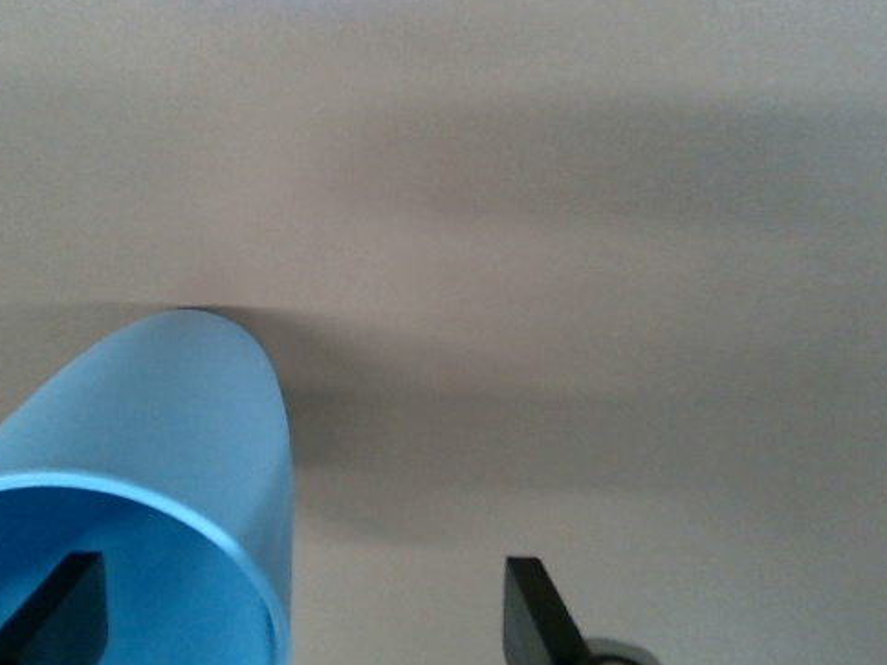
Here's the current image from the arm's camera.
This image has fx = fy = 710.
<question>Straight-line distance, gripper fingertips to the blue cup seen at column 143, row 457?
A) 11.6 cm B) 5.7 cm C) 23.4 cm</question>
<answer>B</answer>
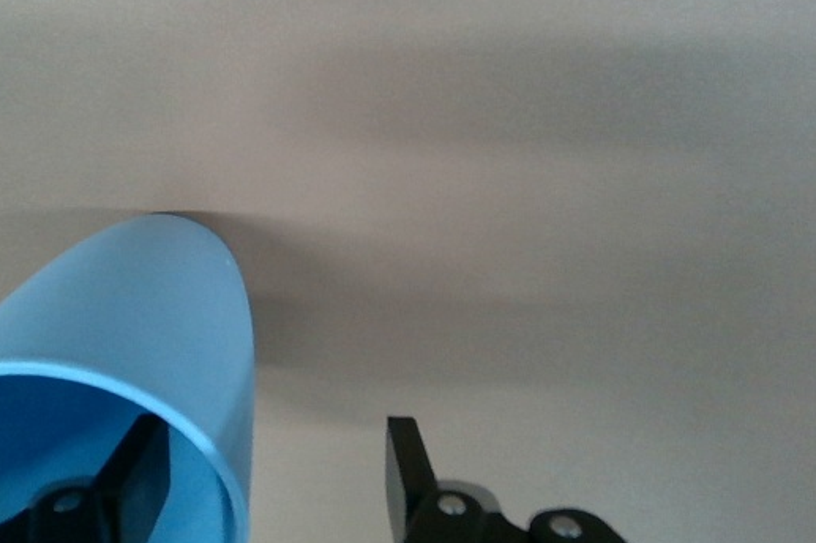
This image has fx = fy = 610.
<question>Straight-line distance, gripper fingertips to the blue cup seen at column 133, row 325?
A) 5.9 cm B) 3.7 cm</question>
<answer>A</answer>
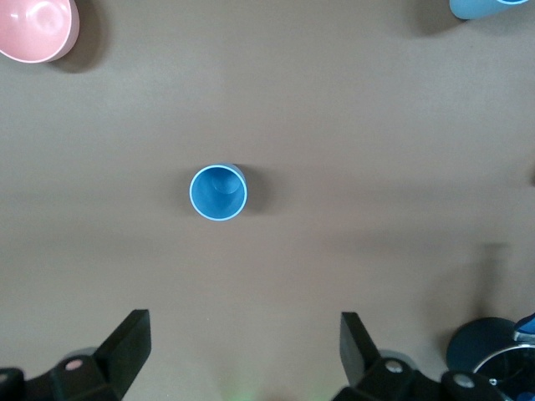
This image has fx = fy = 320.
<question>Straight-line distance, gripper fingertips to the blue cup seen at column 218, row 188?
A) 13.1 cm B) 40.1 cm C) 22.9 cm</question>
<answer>B</answer>
